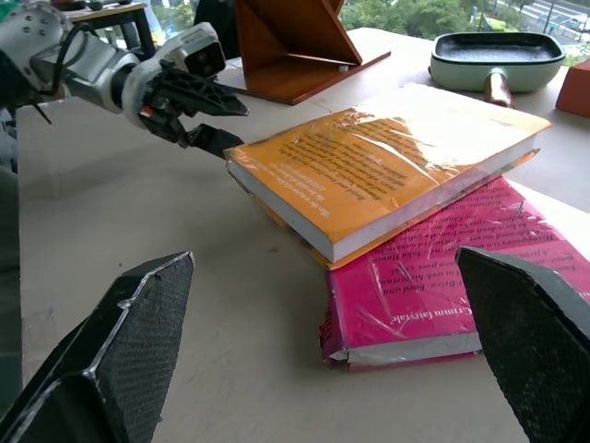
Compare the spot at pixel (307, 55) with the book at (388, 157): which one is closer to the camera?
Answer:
book at (388, 157)
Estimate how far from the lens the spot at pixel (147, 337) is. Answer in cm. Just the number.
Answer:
7.2
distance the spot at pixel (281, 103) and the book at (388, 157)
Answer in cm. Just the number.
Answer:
28.9
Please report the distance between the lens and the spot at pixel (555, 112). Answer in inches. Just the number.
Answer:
17.3
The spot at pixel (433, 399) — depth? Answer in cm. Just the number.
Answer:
19.0
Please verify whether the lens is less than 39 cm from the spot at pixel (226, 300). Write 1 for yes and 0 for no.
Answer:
1
